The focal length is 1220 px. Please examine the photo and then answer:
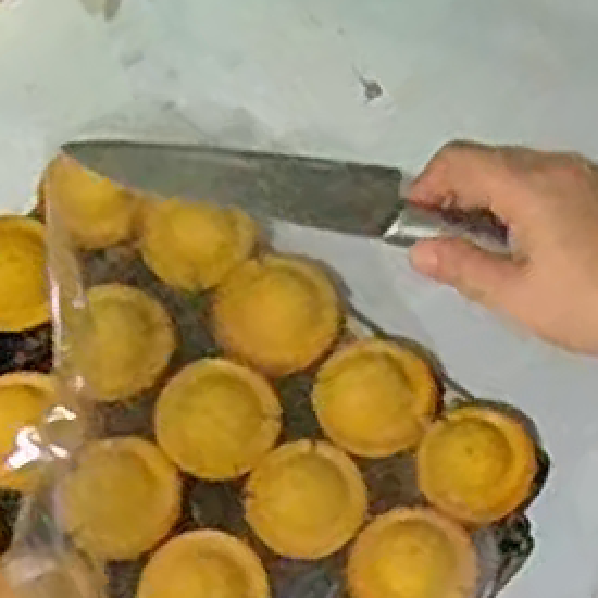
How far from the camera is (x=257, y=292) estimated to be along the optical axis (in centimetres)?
67.6

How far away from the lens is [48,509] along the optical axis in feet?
2.07

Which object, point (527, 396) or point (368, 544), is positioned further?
point (527, 396)

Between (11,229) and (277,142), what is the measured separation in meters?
0.17

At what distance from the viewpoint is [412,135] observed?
74.4 centimetres

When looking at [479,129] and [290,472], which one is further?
[479,129]

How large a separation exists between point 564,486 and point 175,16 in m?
0.38

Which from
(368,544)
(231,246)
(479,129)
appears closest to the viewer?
(368,544)

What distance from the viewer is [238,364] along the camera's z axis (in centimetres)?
64.8

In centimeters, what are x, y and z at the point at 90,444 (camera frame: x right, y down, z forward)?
(-10.9, 7.6, 64.3)

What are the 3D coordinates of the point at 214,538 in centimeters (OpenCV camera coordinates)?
(-4.3, 12.2, 62.2)

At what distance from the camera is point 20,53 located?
2.511ft

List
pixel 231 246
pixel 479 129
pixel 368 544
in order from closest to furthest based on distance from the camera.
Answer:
pixel 368 544 → pixel 231 246 → pixel 479 129

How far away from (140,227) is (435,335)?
179 mm

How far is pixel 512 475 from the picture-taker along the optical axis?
625mm

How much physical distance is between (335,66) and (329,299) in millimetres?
170

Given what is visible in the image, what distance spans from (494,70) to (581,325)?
304mm

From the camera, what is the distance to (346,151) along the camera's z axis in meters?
0.74

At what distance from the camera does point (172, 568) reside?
2.028 feet

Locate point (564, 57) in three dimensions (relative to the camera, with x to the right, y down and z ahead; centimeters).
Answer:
(17.0, -15.5, 77.4)

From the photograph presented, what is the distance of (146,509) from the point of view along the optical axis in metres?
0.63

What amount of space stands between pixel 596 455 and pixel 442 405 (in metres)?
0.10
